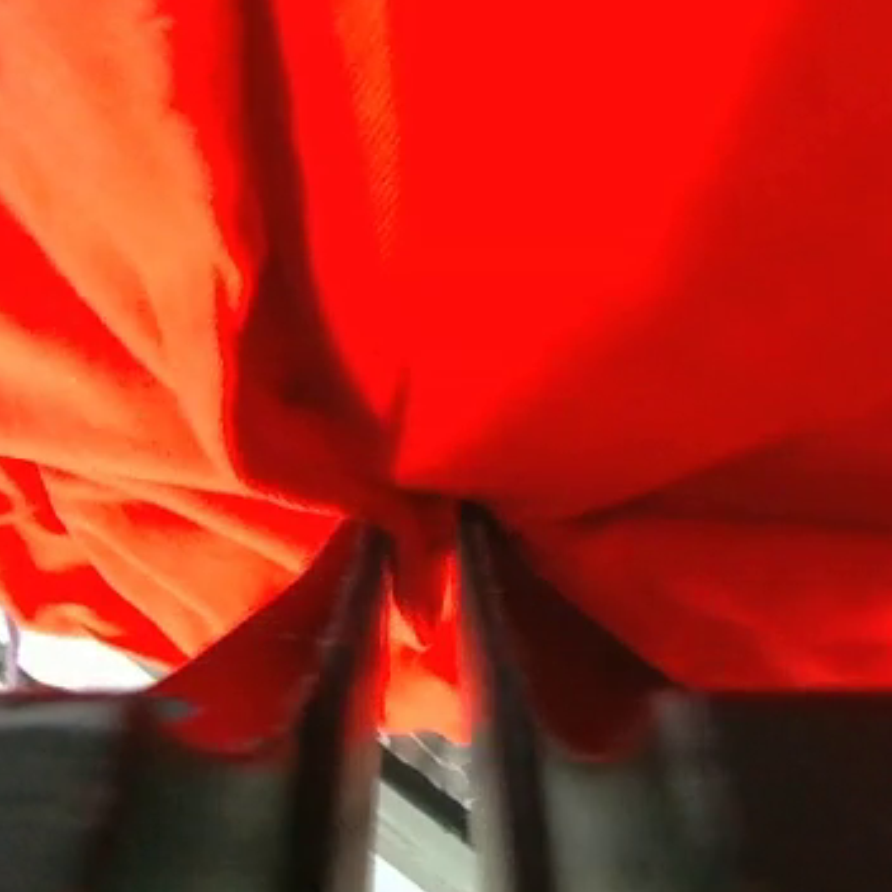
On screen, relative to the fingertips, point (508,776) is lower.
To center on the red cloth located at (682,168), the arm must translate right.
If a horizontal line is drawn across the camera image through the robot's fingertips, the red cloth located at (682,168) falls above it.
